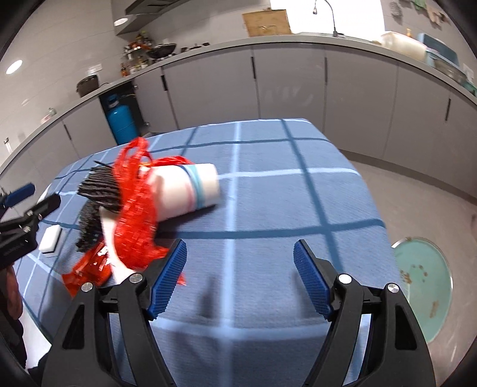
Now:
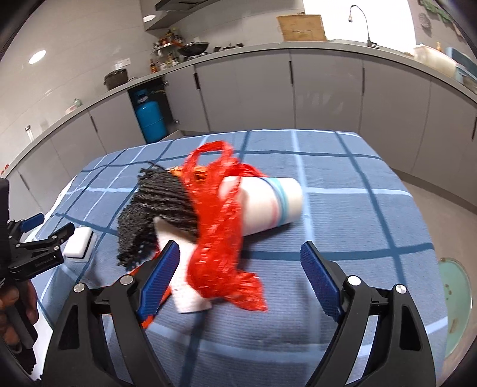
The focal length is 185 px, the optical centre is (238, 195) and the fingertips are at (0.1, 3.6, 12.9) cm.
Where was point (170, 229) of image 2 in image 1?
[110, 215]
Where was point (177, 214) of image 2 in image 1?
[109, 200]
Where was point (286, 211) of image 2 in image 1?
[201, 193]
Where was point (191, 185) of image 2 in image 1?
[119, 176]
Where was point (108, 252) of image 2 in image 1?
[73, 245]
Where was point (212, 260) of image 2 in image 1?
[126, 233]
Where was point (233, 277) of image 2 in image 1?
[149, 250]
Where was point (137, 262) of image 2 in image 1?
[92, 248]
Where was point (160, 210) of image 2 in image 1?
[96, 197]
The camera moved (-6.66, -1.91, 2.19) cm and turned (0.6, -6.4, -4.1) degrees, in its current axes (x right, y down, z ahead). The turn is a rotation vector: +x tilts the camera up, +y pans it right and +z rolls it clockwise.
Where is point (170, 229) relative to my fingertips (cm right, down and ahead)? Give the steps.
In image 1: (110, 215)
Lens distortion: too large to triangulate
Depth by eye ~ 18.0 cm
Right of the camera ~ -7.0 cm
Down from the camera ~ 3.5 cm
Offset = (right, down, depth) - fingertips = (-7.0, 3.5, 18.0) - (0.1, 3.6, 12.9) = (-7.1, -0.1, 5.1) cm
If I closed now, would that point be between the fingertips? no
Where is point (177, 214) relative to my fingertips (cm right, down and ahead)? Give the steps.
In image 1: (109, 200)
Lens distortion: too large to triangulate
Depth by eye ~ 15.8 cm
Right of the camera ~ -5.5 cm
Down from the camera ~ 1.7 cm
Offset = (right, down, depth) - fingertips = (-5.5, 1.7, 15.8) - (0.1, 3.6, 12.9) = (-5.6, -1.9, 2.9) cm
If I closed now, would that point be between the fingertips? no
